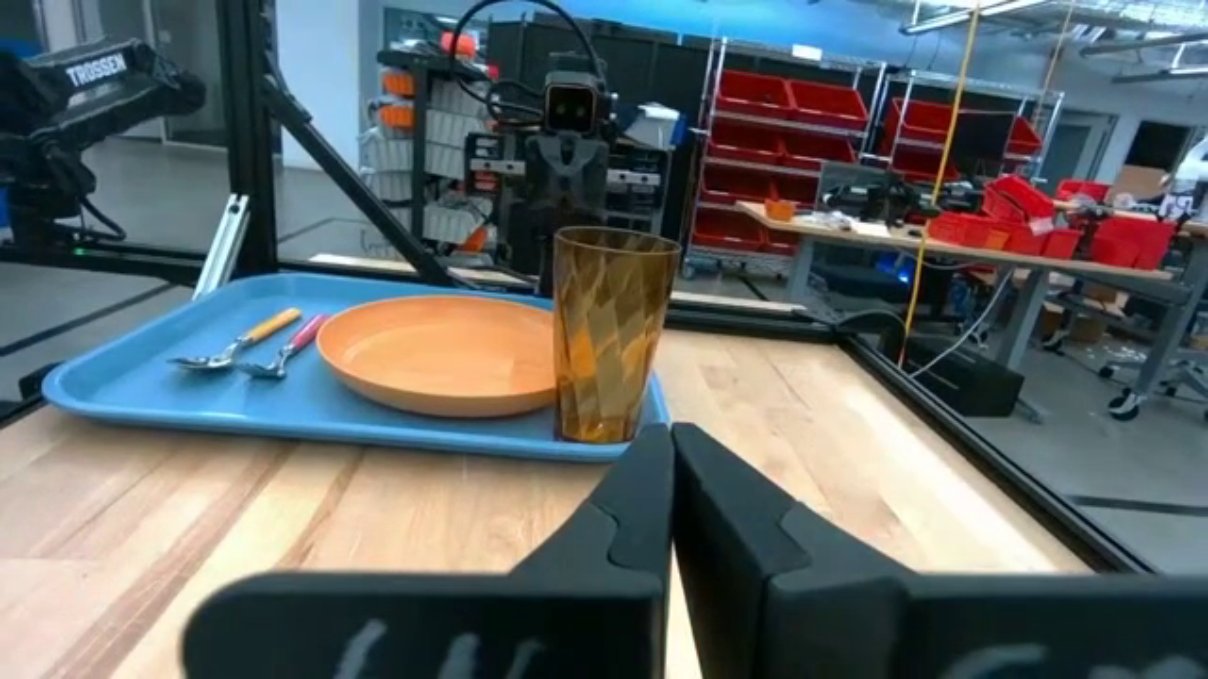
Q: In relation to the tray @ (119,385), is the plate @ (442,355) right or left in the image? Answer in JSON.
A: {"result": "right"}
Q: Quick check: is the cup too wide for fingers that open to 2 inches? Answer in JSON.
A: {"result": true}
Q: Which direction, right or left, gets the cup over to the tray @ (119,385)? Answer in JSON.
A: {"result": "left"}
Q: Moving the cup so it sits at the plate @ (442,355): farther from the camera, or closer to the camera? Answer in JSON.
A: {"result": "farther"}
